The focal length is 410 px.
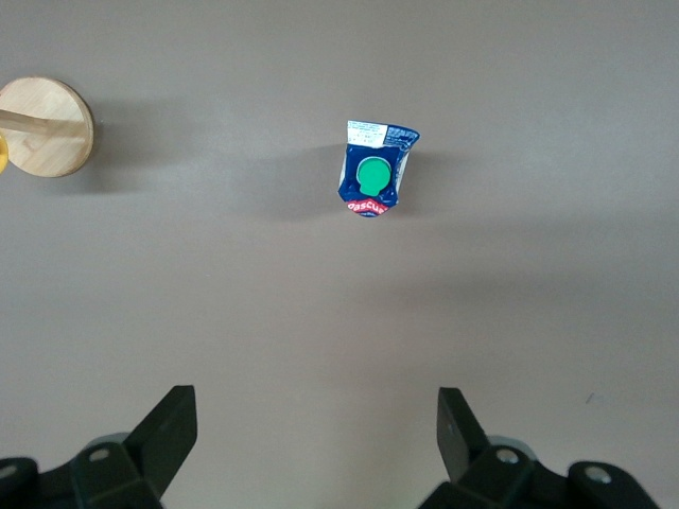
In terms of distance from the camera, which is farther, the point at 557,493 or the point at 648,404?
the point at 648,404

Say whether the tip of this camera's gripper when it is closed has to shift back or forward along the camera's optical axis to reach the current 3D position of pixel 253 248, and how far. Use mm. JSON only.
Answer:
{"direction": "forward", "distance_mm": 430}

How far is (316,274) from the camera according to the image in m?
0.60

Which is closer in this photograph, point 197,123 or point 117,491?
point 117,491

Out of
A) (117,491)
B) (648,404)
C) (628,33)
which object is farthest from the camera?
(648,404)

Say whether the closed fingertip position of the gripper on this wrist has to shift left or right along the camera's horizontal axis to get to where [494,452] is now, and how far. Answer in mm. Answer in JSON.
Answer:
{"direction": "right", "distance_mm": 50}

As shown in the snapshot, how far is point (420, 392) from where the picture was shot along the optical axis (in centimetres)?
63.5

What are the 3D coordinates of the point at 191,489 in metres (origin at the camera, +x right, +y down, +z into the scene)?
(-0.248, 0.378, 0.668)

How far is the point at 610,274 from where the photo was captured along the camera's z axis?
1.966 feet

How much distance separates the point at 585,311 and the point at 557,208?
16.3 centimetres

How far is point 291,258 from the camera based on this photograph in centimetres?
59.7

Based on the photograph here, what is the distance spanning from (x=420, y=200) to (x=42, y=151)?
526mm

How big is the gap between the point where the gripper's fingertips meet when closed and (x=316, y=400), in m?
0.50

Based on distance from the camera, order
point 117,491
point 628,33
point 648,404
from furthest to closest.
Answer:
point 648,404 → point 628,33 → point 117,491

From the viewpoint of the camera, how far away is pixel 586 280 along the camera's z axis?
60.1 centimetres

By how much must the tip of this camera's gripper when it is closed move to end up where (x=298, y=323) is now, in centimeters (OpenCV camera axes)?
(-5.6, 3.5, 45.1)

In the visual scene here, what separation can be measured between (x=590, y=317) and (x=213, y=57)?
2.146 ft

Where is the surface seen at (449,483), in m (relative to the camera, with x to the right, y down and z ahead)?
(0.023, 0.048, 0.087)

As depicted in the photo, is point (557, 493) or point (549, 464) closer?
point (557, 493)

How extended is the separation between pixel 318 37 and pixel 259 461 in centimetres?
64.0

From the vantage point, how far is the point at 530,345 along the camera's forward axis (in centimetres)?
62.0

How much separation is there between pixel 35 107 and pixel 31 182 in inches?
4.11

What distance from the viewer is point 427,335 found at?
0.62 m

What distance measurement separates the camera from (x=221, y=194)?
1.904 feet

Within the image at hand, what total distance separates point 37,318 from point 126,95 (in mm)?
358

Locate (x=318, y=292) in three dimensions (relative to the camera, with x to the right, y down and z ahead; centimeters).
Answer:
(-3.5, 4.9, 60.6)

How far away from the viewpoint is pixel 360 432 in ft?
2.12
